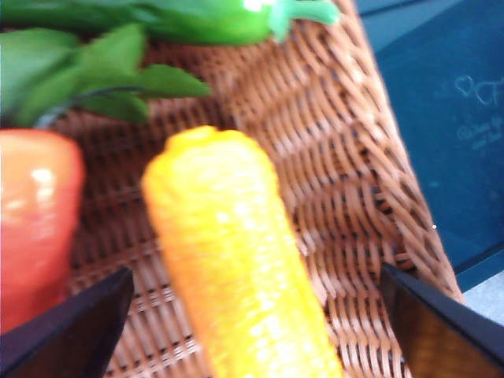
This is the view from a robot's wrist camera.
> I'm teleoperating. How do I nudge the gripper in its own frame to get to the corn (cm)? Format: JSON Positive means left and down and forward.
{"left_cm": 1, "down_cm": -1, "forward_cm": -1}
> how far r the fingers from the green vegetables
Report lengths in cm. Format: JSON
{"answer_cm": 8}
> Sideways, where's the red-orange peach compared to the fingertips (cm)? Format: JSON Positive means left.
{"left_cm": 7}
